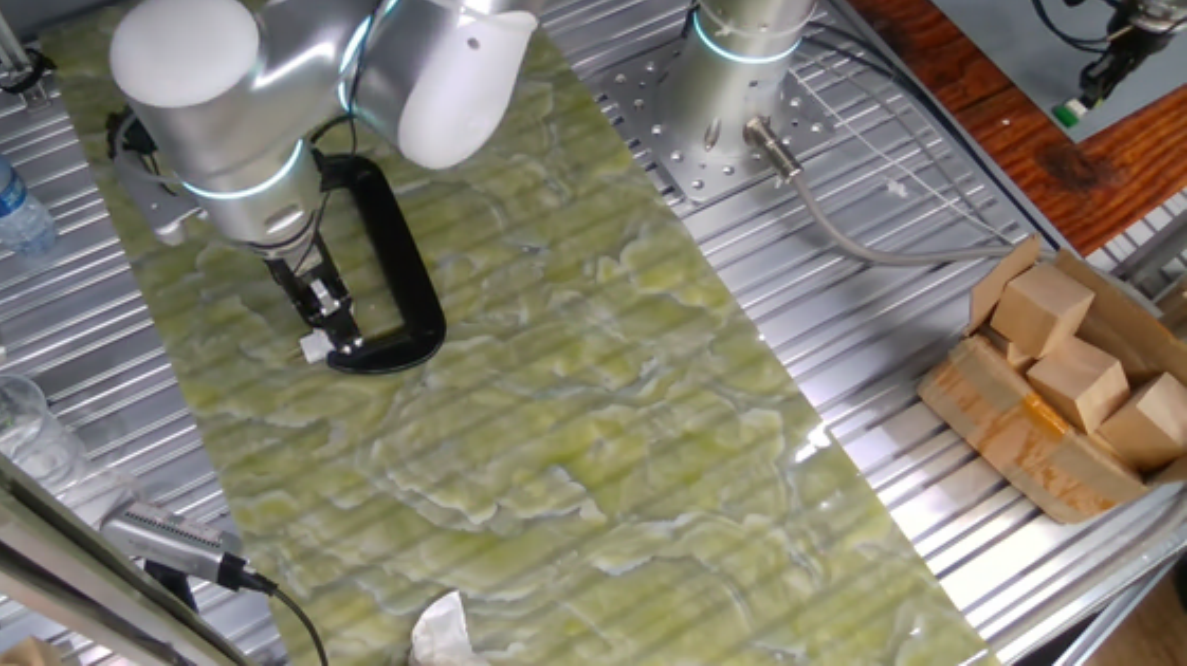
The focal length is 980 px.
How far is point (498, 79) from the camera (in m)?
0.654
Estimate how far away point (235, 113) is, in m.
0.643
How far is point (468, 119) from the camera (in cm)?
65.6
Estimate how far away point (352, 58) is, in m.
0.654
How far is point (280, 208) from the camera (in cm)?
75.1
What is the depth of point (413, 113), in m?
0.637
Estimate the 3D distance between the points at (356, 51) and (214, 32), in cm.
9.8
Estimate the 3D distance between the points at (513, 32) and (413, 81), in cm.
7.3
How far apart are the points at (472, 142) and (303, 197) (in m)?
0.165
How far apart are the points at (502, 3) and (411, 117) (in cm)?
9.3
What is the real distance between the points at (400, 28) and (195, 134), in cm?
15.3
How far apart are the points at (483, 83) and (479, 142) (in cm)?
5.5
